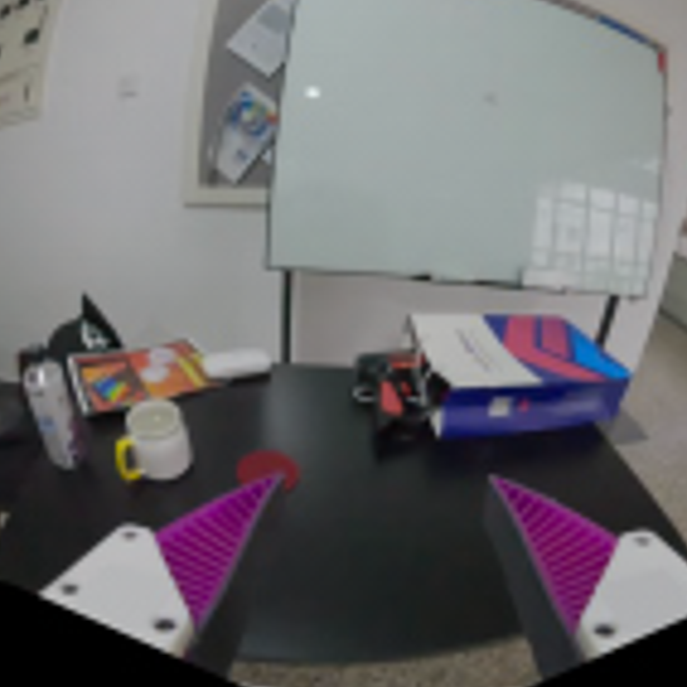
i need the depth for the whiteboard at pixel x=466, y=123
Use inches. No need to be exact. Leave out the unit.
37
Tell me how far into the scene the spot at x=258, y=65 sits, measured from the camera. Use inches. No need to be exact. Leave out the unit.
46
Which one's further back, the dark table at pixel x=355, y=462 or the spot at x=118, y=133?
spot at x=118, y=133
Say the depth of the spot at x=99, y=258. Use inches. No need to be exact. Leave out the unit.
57
Which one is more distant from the lens: the spot at x=239, y=428 or the spot at x=302, y=495?
spot at x=239, y=428
Depth estimate for the spot at x=224, y=491, please. Use inches. No need to be exact. Leave out the unit.
21
